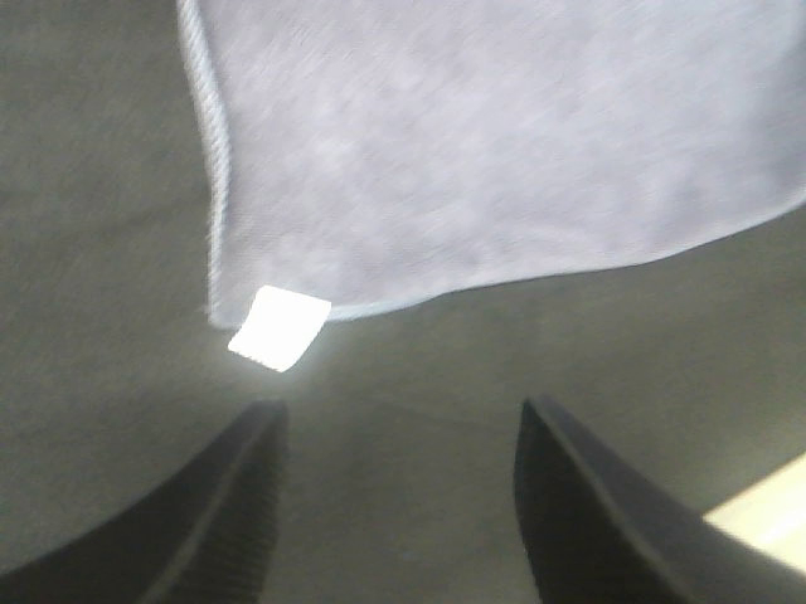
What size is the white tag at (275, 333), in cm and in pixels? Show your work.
True size ≈ 2.8 cm
Edge pixels: (259, 363), (298, 294)
Apparent size = √((298 - 259)² + (363 - 294)²) = 79 px
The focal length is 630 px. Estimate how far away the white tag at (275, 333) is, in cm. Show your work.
Distance = focal length × true size / apparent size = 630 × 2.8 / 79 = 22.3 cm
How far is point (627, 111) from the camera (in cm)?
28.6
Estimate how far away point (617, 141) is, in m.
0.28
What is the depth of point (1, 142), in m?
0.19
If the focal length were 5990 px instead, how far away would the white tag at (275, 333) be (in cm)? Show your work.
Distance = focal length × true size / apparent size = 5990 × 2.8 / 79 = 212.3 cm
